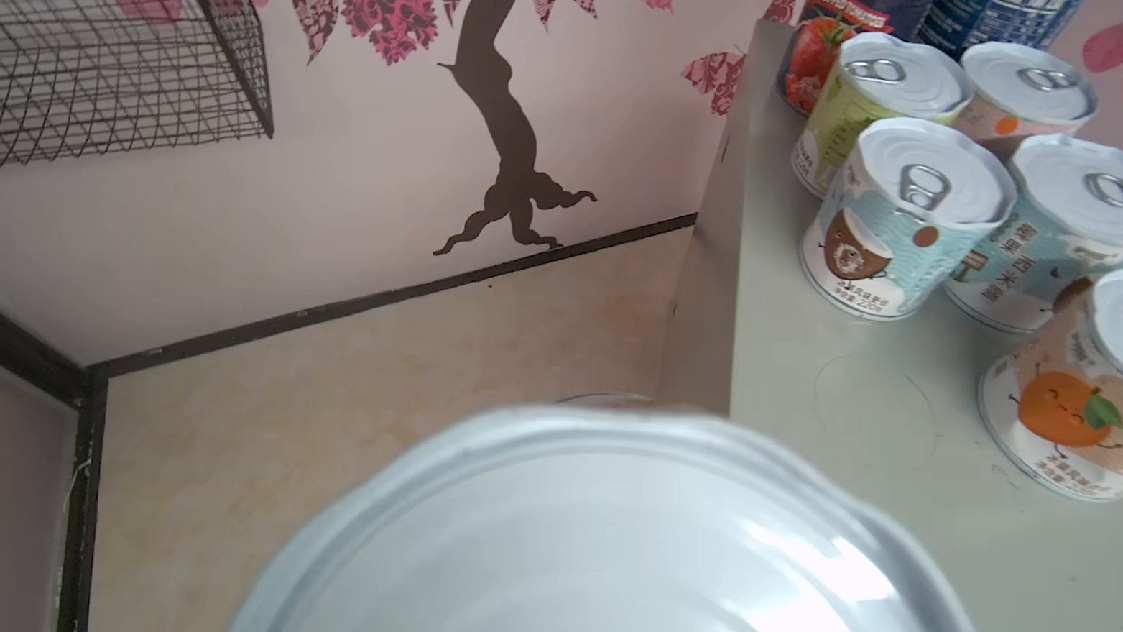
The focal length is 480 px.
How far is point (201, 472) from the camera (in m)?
0.539
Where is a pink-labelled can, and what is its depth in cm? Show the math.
Position in the image: (1035, 98)
Edges: (973, 97), (1096, 112)
Apparent size = √((1096 - 973)² + (112 - 97)²) = 124 px
Physical size ≈ 7.0 cm
Distance from the camera = focal length × physical size / apparent size = 480 × 7.0 / 124 = 27.1 cm
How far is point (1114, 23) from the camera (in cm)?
53.3
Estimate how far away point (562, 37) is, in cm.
54.8
